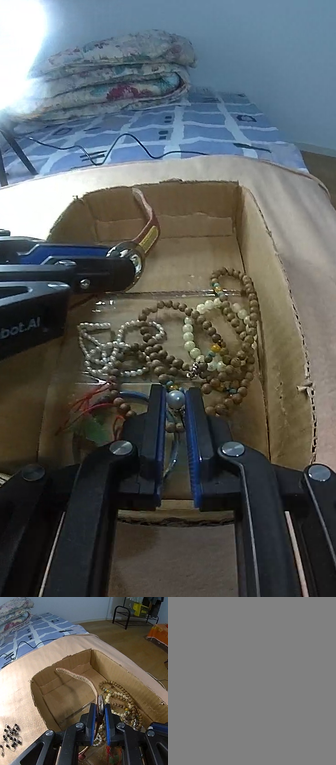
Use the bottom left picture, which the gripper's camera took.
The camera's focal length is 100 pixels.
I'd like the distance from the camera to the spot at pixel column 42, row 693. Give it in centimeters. 21 cm.
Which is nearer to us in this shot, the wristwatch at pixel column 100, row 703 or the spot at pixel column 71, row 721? The wristwatch at pixel column 100, row 703.
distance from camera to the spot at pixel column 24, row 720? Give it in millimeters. 181 mm.
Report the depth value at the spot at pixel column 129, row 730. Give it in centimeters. 7 cm.
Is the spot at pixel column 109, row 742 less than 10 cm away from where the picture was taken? Yes.
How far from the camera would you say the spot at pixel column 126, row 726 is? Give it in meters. 0.07 m.
